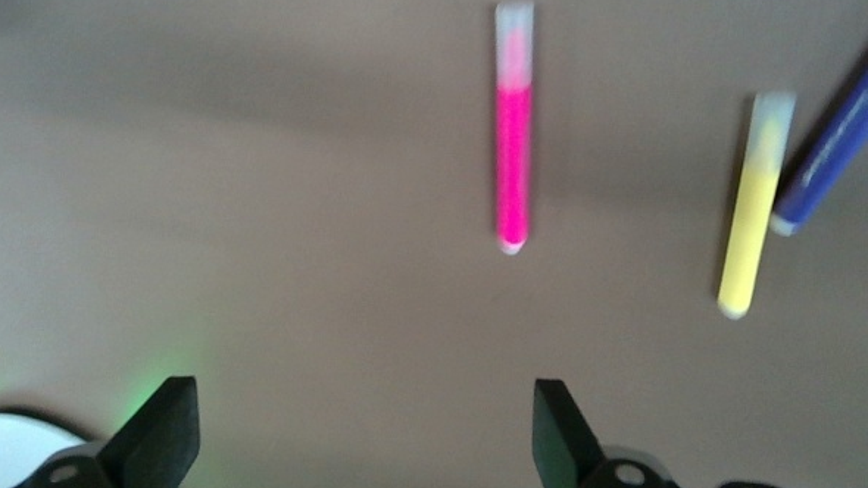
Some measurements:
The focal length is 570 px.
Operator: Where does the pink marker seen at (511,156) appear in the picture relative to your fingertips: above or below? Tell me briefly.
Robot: The pink marker seen at (511,156) appears above the fingertips in the picture.
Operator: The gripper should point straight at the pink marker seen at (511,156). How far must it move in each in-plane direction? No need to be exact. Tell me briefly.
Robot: Go 63 mm right and 73 mm up.
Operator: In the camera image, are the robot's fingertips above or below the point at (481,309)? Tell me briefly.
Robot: In the camera image, the robot's fingertips are below the point at (481,309).
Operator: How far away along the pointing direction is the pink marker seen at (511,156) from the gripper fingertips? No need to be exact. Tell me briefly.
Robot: Something like 119 mm.
